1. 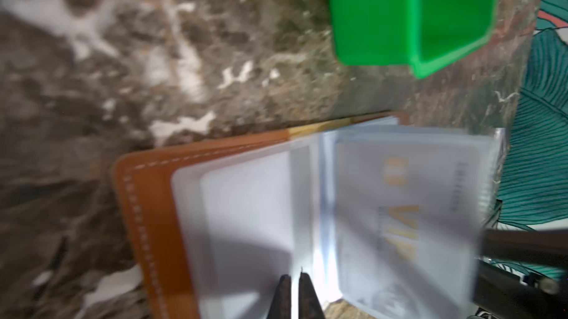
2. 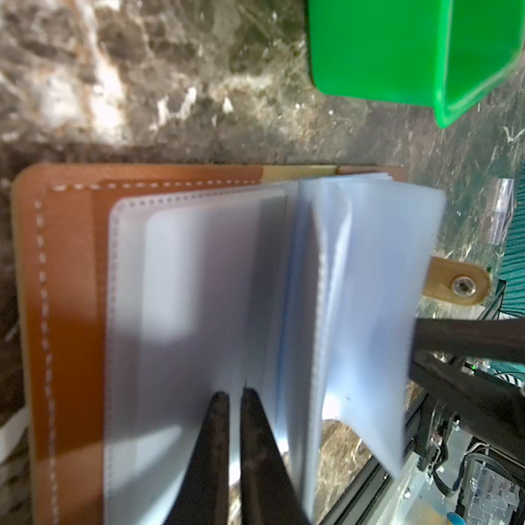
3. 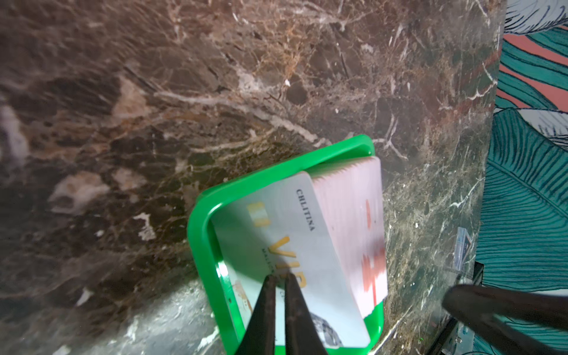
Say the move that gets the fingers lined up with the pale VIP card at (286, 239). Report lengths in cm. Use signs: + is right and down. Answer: 0.4, -2.4
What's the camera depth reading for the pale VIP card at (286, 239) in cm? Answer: 8.6
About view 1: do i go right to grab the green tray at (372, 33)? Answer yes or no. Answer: Yes
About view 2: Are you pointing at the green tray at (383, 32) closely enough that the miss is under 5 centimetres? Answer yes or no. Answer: No
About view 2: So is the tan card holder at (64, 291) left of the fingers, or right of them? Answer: left
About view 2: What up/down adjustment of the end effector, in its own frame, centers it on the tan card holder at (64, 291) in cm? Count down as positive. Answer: -4.8
